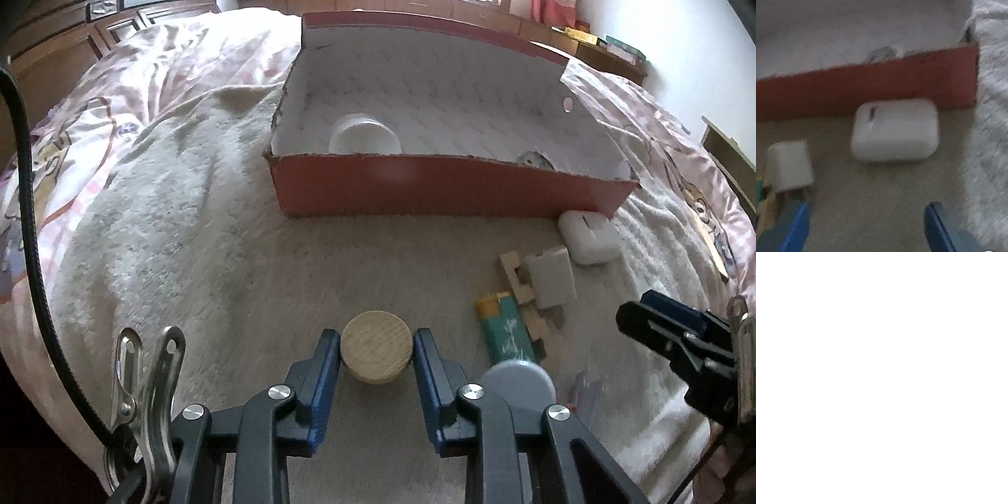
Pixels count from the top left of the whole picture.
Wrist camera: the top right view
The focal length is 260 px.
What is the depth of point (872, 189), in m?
0.16
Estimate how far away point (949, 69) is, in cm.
14.8
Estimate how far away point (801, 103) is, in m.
0.19
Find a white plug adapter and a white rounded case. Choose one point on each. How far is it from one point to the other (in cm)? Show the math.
White plug adapter: at (790, 166), depth: about 15.5 cm
White rounded case: at (895, 129), depth: about 15.6 cm
Offset across the image: about 6.8 cm
Depth offset = 15.6 - 15.5 = 0.1 cm
Total distance = sqrt(offset across the image^2 + depth offset^2) = sqrt(6.8^2 + 0.1^2) = 6.8 cm
